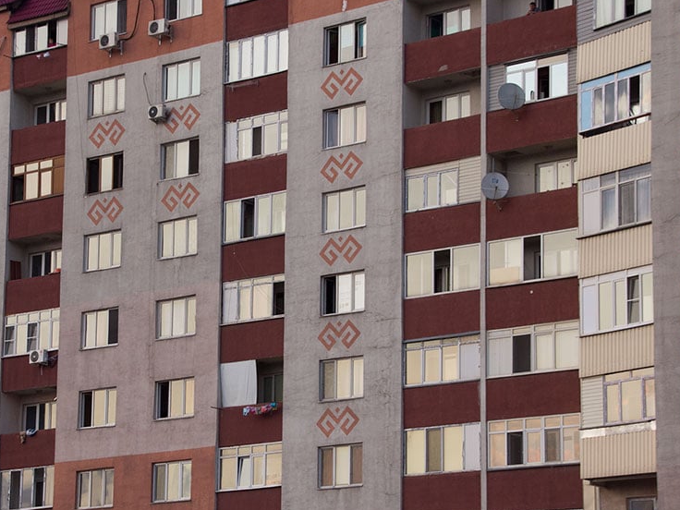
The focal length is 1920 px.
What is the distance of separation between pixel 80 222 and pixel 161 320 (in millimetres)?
4805

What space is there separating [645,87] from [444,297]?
27.6ft

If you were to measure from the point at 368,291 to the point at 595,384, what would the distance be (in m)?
8.31

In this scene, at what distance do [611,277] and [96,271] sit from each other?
18.4m

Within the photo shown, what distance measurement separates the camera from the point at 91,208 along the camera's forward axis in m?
62.1

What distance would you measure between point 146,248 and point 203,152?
11.6 feet

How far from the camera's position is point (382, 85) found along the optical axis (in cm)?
5731

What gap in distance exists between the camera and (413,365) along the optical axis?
180 feet

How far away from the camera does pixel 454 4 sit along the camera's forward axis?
190ft

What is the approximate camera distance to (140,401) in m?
59.4

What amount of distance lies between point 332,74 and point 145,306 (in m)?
9.41

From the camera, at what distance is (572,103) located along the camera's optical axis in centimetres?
5368

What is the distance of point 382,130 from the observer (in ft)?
187

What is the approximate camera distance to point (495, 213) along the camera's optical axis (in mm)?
54510

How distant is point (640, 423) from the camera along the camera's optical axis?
48.9 metres

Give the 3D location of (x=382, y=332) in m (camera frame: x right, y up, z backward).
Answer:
(1.24, -2.23, -55.41)

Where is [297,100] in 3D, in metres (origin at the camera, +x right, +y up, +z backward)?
(-1.29, 4.74, -58.87)

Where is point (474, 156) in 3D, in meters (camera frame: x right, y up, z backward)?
(3.86, 2.83, -55.29)
